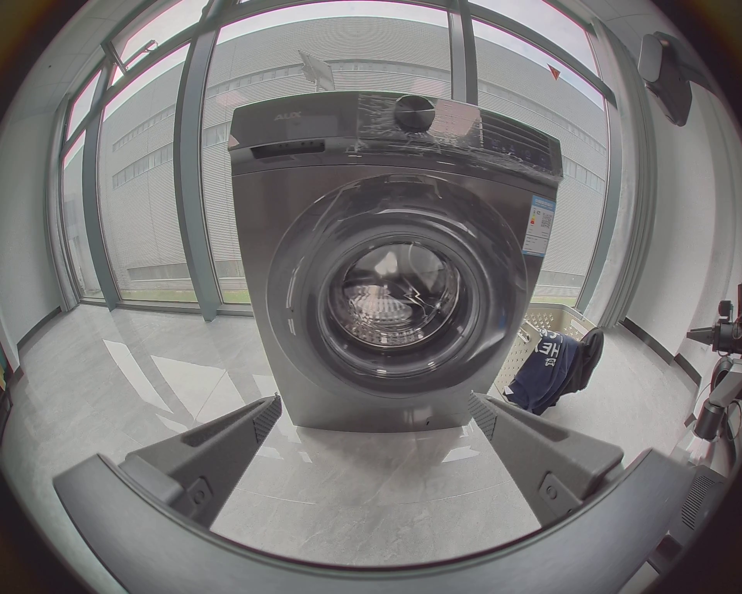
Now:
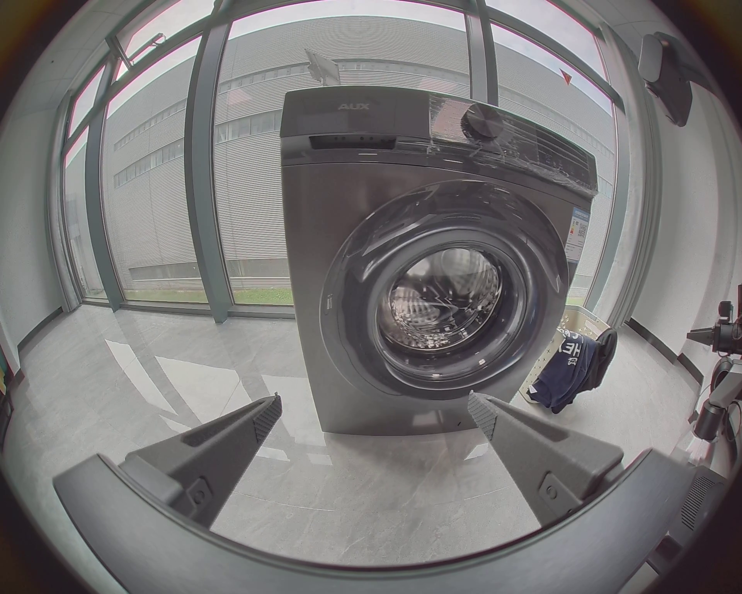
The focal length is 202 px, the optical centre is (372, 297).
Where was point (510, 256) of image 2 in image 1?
[456, 251]
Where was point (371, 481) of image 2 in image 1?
[337, 475]
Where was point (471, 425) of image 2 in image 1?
[442, 425]
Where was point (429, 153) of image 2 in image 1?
[358, 151]
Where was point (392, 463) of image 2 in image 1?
[359, 459]
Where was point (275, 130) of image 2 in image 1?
hidden
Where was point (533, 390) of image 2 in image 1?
[509, 391]
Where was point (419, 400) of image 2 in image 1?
[381, 398]
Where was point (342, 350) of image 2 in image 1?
[293, 344]
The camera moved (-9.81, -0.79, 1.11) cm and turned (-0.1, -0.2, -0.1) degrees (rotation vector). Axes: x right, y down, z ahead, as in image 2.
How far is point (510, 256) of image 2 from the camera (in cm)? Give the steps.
In image 1: (456, 251)
Lens distortion: too large to triangulate
Estimated depth ≈ 31.5 cm
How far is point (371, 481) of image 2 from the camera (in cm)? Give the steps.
In image 1: (337, 475)
Lens distortion: too large to triangulate
Estimated depth ≈ 44.5 cm
